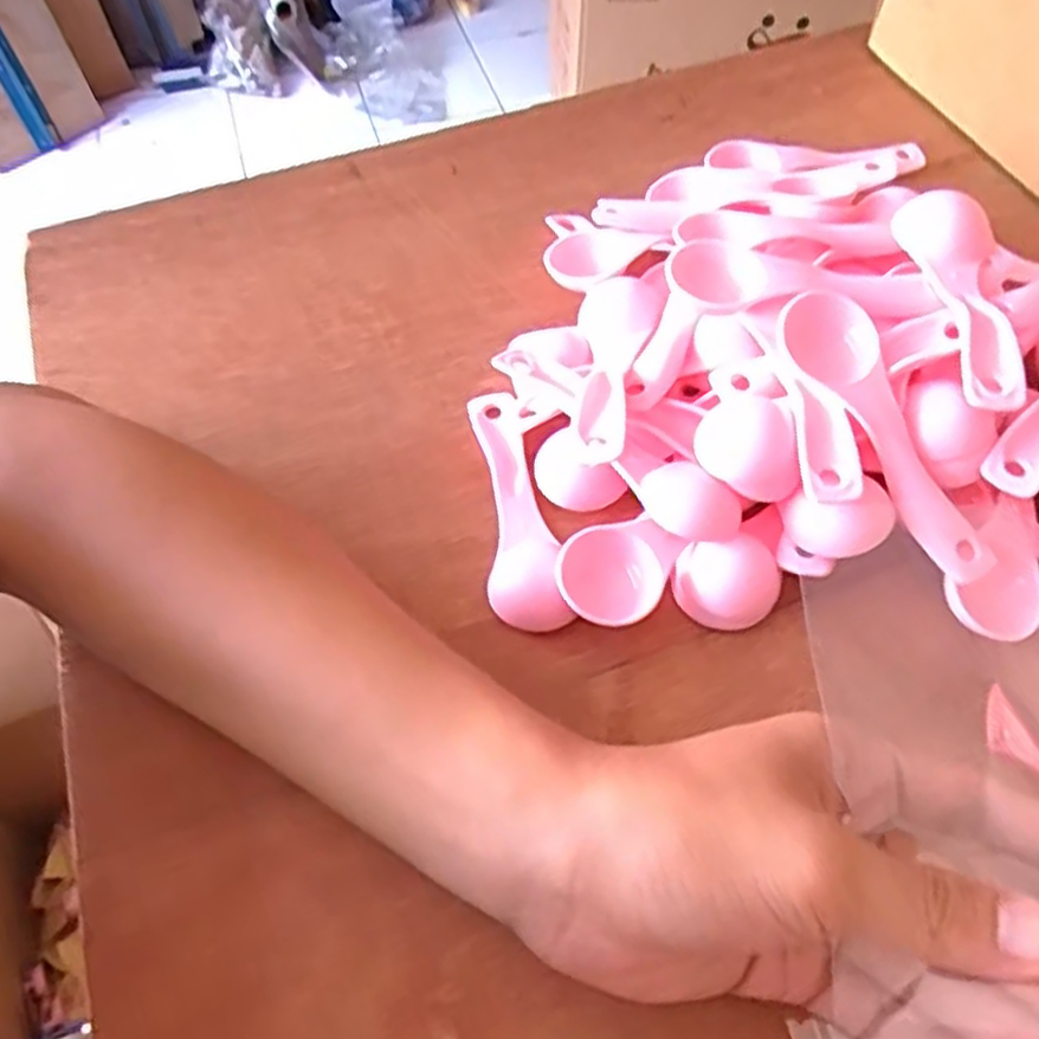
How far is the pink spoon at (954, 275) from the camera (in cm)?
31.7
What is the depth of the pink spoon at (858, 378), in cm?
30.3
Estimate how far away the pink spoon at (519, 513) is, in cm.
33.6
